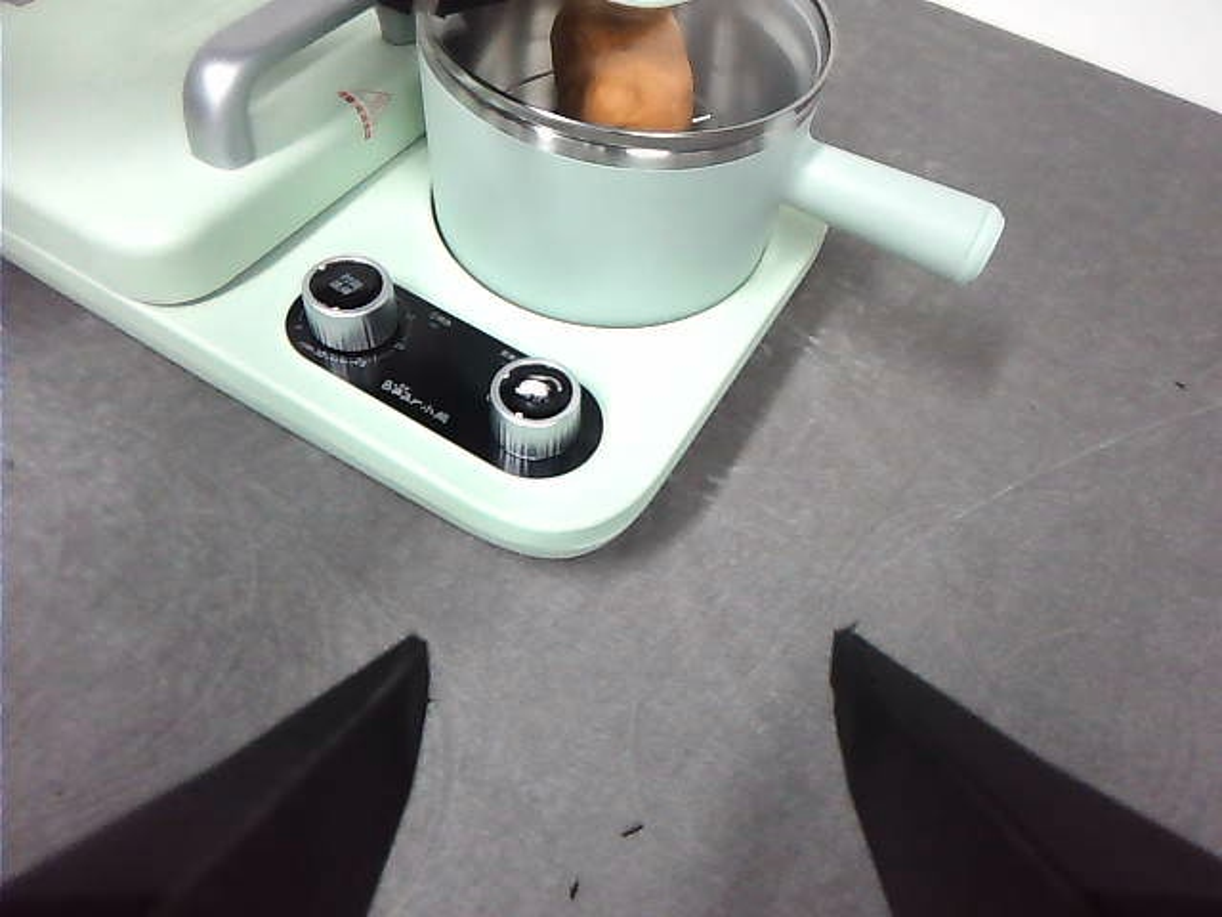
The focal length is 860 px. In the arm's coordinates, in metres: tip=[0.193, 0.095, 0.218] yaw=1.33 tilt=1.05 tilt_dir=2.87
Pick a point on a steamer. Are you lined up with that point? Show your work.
Steamer: pixel (611, 218)
Where the gripper would land if it went straight down: below the picture
Offset right in the picture ≈ -0.003 m
Offset up in the picture ≈ 0.207 m
Picture right, in the arm's axes = (cos(yaw), sin(yaw)) = (cos(1.33), sin(1.33)) = (0.238, 0.971)
Picture up, in the arm's axes = (-sin(yaw), cos(yaw)) = (-0.971, 0.238)
Move = offset right * picture right + offset up * picture up = -0.003 * (0.238, 0.971) + 0.207 * (-0.971, 0.238) = (-0.202, 0.046) m
Target = tip + move = (0.193, 0.095) + (-0.202, 0.046) = (-0.009, 0.141) m
Distance to move = sqrt((-0.202)^2 + 0.046^2) = 0.207 m
Lined up (within 0.02 m)? 0.207 >= 0.02, so no
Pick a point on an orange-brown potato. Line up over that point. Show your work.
Orange-brown potato: pixel (621, 65)
Where the gripper would land if it went straight down: below the picture
Offset right in the picture ≈ -0.003 m
Offset up in the picture ≈ 0.262 m
Picture right, in the arm's axes = (cos(yaw), sin(yaw)) = (cos(1.33), sin(1.33)) = (0.238, 0.971)
Picture up, in the arm's axes = (-sin(yaw), cos(yaw)) = (-0.971, 0.238)
Move = offset right * picture right + offset up * picture up = -0.003 * (0.238, 0.971) + 0.262 * (-0.971, 0.238) = (-0.255, 0.059) m
Target = tip + move = (0.193, 0.095) + (-0.255, 0.059) = (-0.062, 0.154) m
Distance to move = sqrt((-0.255)^2 + 0.059^2) = 0.262 m
Lined up before moving (within 0.02 m)? 0.262 >= 0.02, so no
